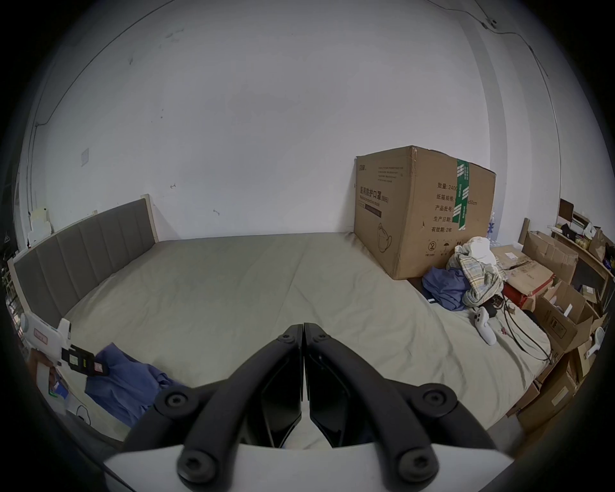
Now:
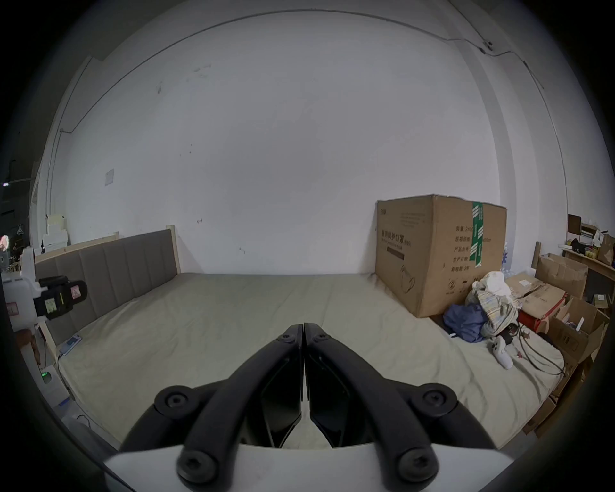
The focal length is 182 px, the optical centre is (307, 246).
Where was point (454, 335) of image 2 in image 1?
[432, 301]
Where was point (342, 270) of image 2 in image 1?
[320, 229]
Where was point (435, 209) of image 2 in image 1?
[414, 161]
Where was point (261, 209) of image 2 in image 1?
[234, 168]
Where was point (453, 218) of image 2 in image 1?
[435, 174]
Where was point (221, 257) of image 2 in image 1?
[196, 221]
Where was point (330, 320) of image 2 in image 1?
[300, 279]
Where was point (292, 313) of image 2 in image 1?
[261, 272]
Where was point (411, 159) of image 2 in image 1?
[394, 117]
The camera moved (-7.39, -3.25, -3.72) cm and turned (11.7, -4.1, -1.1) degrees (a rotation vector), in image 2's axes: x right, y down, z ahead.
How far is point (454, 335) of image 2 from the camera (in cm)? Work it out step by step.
Same point in image 1: (432, 301)
Lens distortion: too large to triangulate
Depth ≈ 46.6 cm
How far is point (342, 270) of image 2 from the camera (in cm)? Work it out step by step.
Same point in image 1: (320, 229)
Lens distortion: small
Without the rotation = (320, 229) rotated by (-11.7, 4.1, 1.1) degrees = (333, 267)
Disparity in x = 333 - 342 = -9 px, too small to triangulate
Depth ≈ 124.5 cm
